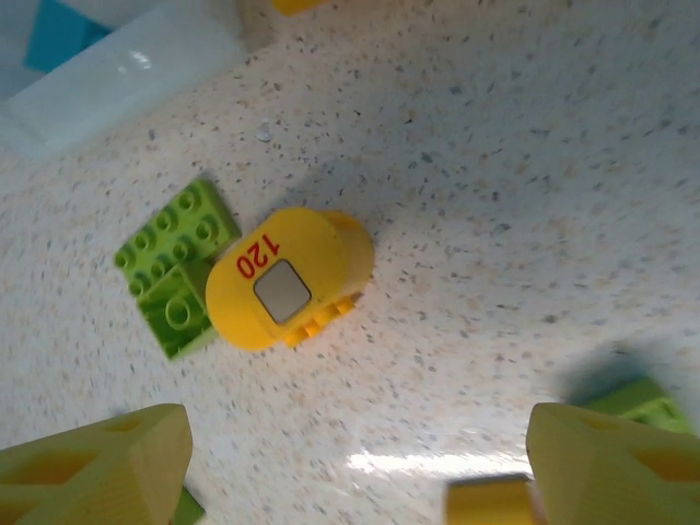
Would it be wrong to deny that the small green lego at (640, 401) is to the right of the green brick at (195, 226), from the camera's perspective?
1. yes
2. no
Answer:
1
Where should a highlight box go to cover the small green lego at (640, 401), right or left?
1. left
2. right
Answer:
2
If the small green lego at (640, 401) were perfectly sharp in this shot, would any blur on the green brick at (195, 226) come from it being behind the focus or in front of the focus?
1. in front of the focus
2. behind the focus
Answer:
2
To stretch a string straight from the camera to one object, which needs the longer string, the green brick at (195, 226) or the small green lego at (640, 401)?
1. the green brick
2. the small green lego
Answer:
1
